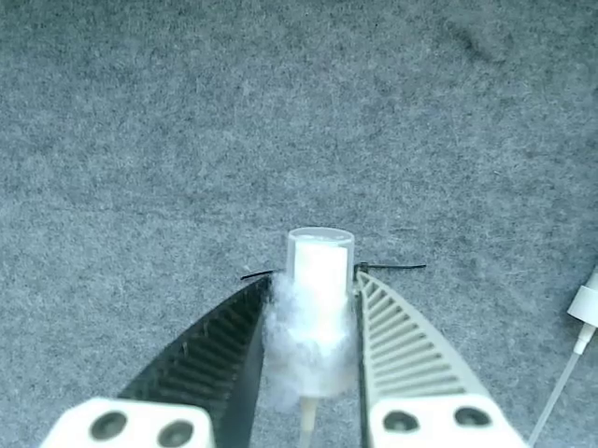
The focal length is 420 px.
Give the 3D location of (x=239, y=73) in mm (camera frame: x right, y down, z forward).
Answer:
(-35, -89, 250)

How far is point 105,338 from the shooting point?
0.941 ft

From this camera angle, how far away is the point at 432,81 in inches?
9.05

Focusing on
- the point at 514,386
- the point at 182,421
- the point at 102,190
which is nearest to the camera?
the point at 182,421

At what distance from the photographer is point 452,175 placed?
233 millimetres

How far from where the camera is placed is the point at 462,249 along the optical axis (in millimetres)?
236

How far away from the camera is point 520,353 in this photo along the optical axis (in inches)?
9.27

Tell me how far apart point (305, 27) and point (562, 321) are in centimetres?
21.6

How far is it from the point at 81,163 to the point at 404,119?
0.672 feet

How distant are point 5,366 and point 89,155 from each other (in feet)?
0.56

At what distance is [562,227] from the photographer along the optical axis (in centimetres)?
22.5

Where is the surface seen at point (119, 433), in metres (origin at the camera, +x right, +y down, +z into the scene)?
(-0.031, 0.036, 0.073)

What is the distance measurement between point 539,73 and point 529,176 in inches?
2.10

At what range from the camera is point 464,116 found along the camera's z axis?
0.750 feet

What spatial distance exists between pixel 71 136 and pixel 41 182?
39mm

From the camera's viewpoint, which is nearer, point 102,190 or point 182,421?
point 182,421

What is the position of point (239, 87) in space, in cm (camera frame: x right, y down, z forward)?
(-3.5, -8.1, 25.1)

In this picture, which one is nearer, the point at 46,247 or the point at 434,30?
the point at 434,30

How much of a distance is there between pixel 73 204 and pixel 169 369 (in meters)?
0.23

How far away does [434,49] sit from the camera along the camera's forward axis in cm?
22.8

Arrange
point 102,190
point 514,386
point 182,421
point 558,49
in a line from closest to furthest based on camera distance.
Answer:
point 182,421
point 558,49
point 514,386
point 102,190

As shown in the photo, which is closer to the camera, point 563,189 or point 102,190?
point 563,189

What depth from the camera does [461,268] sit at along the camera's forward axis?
9.33 inches
